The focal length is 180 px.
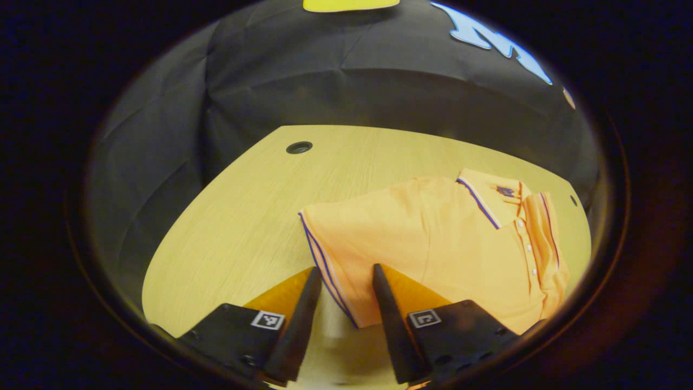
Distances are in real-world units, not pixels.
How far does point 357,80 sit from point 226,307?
0.507 metres

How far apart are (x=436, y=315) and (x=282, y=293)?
0.098m

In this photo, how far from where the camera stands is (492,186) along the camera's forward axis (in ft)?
0.709

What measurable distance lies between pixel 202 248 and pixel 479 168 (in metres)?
0.505

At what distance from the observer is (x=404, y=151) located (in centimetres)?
32.2

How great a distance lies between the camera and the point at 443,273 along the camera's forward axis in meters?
0.137

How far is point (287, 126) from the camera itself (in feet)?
1.510

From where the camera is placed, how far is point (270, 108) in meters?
0.453

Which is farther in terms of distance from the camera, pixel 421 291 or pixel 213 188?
pixel 213 188

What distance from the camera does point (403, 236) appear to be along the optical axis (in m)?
0.172

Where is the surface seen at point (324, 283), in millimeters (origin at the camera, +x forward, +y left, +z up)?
(143, 21, -90)

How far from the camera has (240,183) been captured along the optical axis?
26.5cm

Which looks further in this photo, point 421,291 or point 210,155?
point 210,155

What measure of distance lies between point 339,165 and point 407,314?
26.3 cm

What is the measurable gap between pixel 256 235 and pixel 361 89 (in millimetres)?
433

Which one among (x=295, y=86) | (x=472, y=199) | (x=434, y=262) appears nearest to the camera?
(x=434, y=262)

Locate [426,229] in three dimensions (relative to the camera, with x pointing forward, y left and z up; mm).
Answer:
(176, -88, -39)

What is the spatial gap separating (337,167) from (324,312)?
241mm

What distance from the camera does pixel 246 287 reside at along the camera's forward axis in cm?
13.5

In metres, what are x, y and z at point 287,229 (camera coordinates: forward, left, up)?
(0.196, 0.071, -0.042)

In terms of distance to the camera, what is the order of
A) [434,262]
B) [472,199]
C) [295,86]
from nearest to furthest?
1. [434,262]
2. [472,199]
3. [295,86]

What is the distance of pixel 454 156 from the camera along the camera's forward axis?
309 mm

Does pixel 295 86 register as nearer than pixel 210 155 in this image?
Yes
